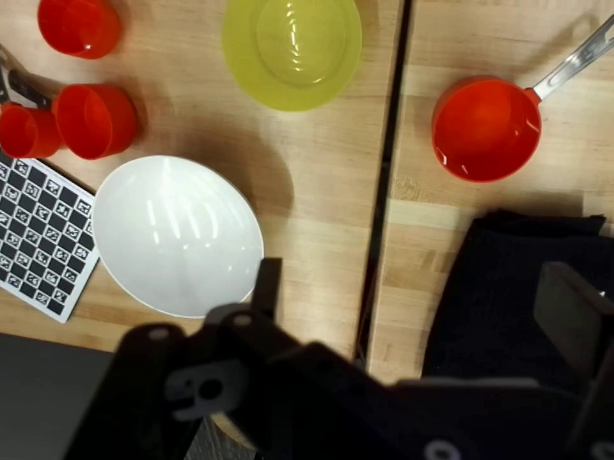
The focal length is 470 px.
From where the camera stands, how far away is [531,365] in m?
0.48

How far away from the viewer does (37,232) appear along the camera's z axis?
0.57 m

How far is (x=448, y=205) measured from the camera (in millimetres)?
471

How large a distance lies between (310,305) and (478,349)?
0.19 meters

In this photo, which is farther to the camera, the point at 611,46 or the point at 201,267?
the point at 201,267

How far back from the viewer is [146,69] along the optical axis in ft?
1.56

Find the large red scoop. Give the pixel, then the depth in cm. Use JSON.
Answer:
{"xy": [485, 130], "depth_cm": 43.1}

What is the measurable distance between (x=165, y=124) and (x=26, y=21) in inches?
6.38

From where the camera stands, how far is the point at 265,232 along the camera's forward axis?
0.53m

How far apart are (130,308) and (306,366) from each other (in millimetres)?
557

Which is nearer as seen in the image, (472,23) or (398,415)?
(398,415)

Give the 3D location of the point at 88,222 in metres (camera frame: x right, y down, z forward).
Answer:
(-0.252, -0.008, 0.555)

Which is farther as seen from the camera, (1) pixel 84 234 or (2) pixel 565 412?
(1) pixel 84 234

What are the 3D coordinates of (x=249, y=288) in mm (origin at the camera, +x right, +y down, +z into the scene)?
(-59, 60, 487)

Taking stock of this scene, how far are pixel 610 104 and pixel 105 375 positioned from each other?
1.506 ft

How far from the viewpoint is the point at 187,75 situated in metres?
0.47

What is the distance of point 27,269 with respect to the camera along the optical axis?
60.1 centimetres

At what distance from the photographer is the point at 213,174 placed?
1.401 ft
